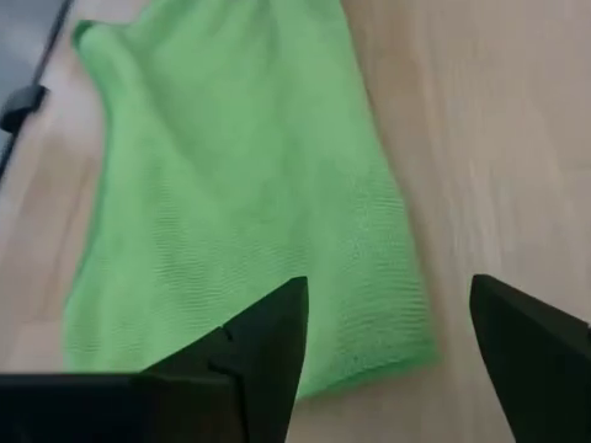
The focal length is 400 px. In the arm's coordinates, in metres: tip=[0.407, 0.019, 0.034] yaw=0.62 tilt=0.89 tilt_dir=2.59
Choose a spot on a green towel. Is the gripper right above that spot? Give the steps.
Green towel: at (248, 196)
Spot straight below the gripper: (423, 317)
Gap right in the image ≈ -0.083 m
Gap up in the image ≈ 0.066 m
Image right, in the arm's axes = (cos(yaw), sin(yaw)) = (cos(0.62), sin(0.62)) = (0.814, 0.581)
Image up, in the arm's axes = (-sin(yaw), cos(yaw)) = (-0.581, 0.814)
Move = gap right × image right + gap up × image up = -0.083 × (0.814, 0.581) + 0.066 × (-0.581, 0.814) = (-0.106, 0.006) m
Target = tip + move = (0.407, 0.019) + (-0.106, 0.006) = (0.301, 0.025) m
Length of the move = √((-0.106)² + 0.006²) = 0.106 m
Lined up (within 0.02 m)? 0.106 ≥ 0.02, so no
